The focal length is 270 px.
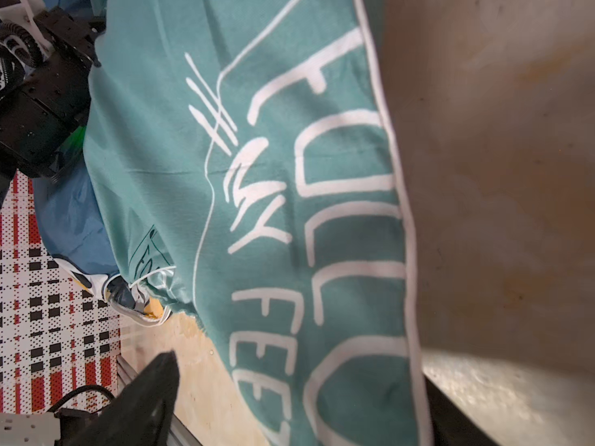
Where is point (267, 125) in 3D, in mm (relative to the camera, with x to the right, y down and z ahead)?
(-11, -33, 98)

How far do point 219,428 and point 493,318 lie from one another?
279 millimetres

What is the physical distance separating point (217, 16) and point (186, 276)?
109 mm

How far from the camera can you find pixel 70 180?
30.7 cm

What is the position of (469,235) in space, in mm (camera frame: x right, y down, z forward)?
(72, 5, 122)

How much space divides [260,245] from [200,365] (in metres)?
0.270

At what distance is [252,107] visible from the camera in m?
0.100

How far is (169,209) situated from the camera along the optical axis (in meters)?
0.152

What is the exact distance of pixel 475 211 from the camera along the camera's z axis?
0.396 feet

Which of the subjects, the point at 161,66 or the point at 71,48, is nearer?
the point at 161,66

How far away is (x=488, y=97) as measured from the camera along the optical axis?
115 millimetres

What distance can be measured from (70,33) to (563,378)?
1.306 ft

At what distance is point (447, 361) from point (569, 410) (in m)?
0.037

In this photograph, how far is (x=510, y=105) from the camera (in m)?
0.111

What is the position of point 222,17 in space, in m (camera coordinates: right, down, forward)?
(-0.028, -0.071, 0.098)

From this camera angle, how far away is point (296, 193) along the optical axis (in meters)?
0.093

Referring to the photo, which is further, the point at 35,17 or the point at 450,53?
the point at 35,17

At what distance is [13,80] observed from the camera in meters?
0.233

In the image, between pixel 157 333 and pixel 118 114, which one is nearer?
pixel 118 114

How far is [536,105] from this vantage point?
0.106 m

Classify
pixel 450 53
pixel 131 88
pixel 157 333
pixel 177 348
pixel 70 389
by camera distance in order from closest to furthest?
pixel 450 53
pixel 131 88
pixel 177 348
pixel 157 333
pixel 70 389

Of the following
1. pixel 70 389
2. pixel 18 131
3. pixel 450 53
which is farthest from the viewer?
pixel 70 389
